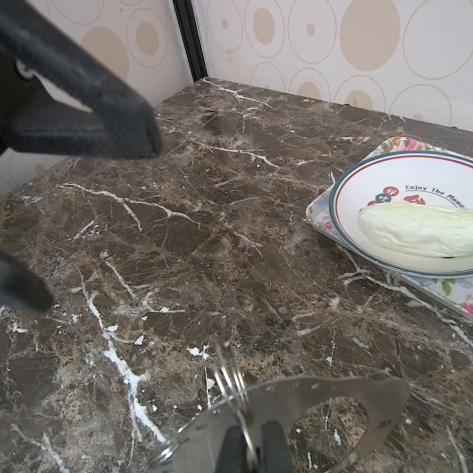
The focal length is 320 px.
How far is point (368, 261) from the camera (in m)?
0.348
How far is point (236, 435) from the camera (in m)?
0.087
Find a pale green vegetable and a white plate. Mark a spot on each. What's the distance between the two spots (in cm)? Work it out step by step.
Pale green vegetable: at (413, 228), depth: about 30.4 cm
White plate: at (422, 178), depth: about 40.0 cm
Difference in the image plane: about 9.2 cm
Depth difference = 40.0 - 30.4 = 9.6 cm
Distance = sqrt(difference in the image plane^2 + depth difference^2) = sqrt(9.2^2 + 9.6^2) = 13.3 cm
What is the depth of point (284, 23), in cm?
60.5
